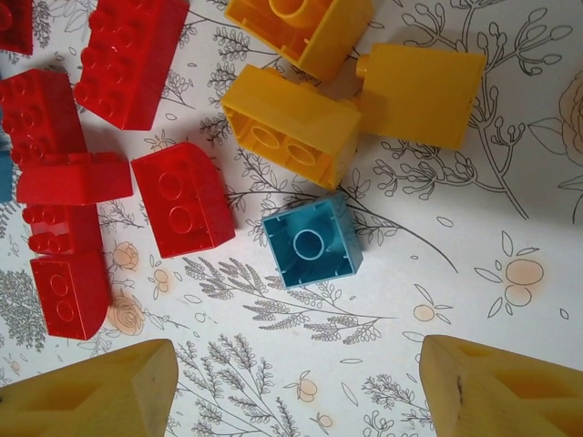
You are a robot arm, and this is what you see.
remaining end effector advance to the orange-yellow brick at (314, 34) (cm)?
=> 5.0
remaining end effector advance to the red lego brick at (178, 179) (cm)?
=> 8.1
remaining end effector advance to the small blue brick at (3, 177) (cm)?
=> 14.3
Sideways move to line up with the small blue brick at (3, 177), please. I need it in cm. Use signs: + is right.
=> -18.3
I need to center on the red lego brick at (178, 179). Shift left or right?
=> left
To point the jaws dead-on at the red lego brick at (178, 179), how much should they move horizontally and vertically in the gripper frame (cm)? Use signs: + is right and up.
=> -5.2, 2.0
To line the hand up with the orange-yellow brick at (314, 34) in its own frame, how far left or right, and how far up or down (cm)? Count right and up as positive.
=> 0.5, 7.7
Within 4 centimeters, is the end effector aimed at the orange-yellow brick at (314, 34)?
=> no
